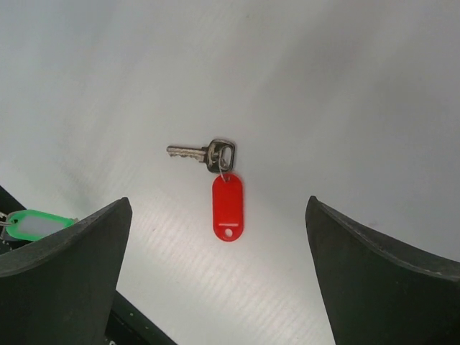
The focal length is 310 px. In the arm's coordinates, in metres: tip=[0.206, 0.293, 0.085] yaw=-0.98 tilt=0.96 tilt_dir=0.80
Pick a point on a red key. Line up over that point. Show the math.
Red key: pixel (227, 188)
Where the gripper would land: (247, 199)
Offset right in the picture ≈ -0.014 m
Offset up in the picture ≈ 0.008 m
Picture right, in the arm's axes = (cos(yaw), sin(yaw)) = (cos(-0.98), sin(-0.98)) = (0.557, -0.830)
Picture up, in the arm's axes = (-sin(yaw), cos(yaw)) = (0.830, 0.557)
Move = offset right × picture right + offset up × picture up = -0.014 × (0.557, -0.830) + 0.008 × (0.830, 0.557) = (-0.001, 0.016) m
Target = tip + move = (0.206, 0.293) + (-0.001, 0.016) = (0.205, 0.309) m
Distance to move = √((-0.001)² + 0.016²) = 0.016 m
Lined up before the move (within 0.02 m)? 0.016 < 0.02, so yes
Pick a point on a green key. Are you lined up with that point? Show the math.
Green key: pixel (37, 224)
Where the gripper would land: (247, 199)
Offset right in the picture ≈ -0.171 m
Offset up in the picture ≈ -0.023 m
Picture right, in the arm's axes = (cos(yaw), sin(yaw)) = (cos(-0.98), sin(-0.98)) = (0.557, -0.830)
Picture up, in the arm's axes = (-sin(yaw), cos(yaw)) = (0.830, 0.557)
Move = offset right × picture right + offset up × picture up = -0.171 × (0.557, -0.830) + (-0.023) × (0.830, 0.557) = (-0.114, 0.129) m
Target = tip + move = (0.206, 0.293) + (-0.114, 0.129) = (0.092, 0.422) m
Distance to move = √((-0.114)² + 0.129²) = 0.172 m
Lined up (within 0.02 m)? 0.172 ≥ 0.02, so no
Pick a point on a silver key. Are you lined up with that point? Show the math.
Silver key: pixel (210, 154)
Where the gripper would land: (247, 199)
Offset right in the picture ≈ -0.027 m
Offset up in the picture ≈ 0.032 m
Picture right, in the arm's axes = (cos(yaw), sin(yaw)) = (cos(-0.98), sin(-0.98)) = (0.557, -0.830)
Picture up, in the arm's axes = (-sin(yaw), cos(yaw)) = (0.830, 0.557)
Move = offset right × picture right + offset up × picture up = -0.027 × (0.557, -0.830) + 0.032 × (0.830, 0.557) = (0.012, 0.040) m
Target = tip + move = (0.206, 0.293) + (0.012, 0.040) = (0.218, 0.333) m
Distance to move = √(0.012² + 0.040²) = 0.042 m
Lined up (within 0.02 m)? 0.042 ≥ 0.02, so no
